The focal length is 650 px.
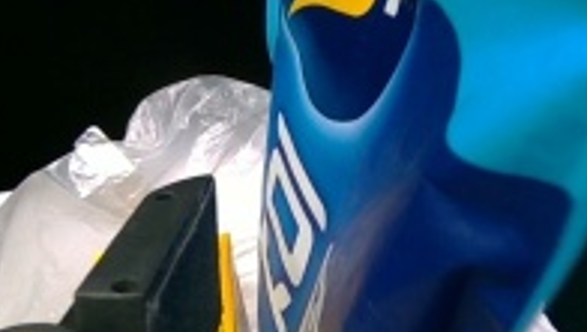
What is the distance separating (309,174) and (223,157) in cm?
9.5

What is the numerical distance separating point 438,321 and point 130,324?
0.032 meters

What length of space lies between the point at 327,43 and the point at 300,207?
1.27 inches

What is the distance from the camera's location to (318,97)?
119 millimetres

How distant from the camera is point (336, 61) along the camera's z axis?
113 millimetres

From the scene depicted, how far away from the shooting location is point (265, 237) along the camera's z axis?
15.0 centimetres

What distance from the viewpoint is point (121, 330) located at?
0.228 feet

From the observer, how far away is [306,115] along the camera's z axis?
0.405 feet

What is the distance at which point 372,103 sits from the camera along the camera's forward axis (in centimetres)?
9.8

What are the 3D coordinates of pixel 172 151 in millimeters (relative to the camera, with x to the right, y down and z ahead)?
(-38, -5, 211)

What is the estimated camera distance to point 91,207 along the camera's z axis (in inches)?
8.34

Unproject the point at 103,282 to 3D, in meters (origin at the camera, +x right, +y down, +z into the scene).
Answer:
(-0.021, 0.013, 0.072)

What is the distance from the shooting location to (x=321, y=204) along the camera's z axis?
0.380 ft

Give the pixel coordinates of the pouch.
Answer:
(444,163)
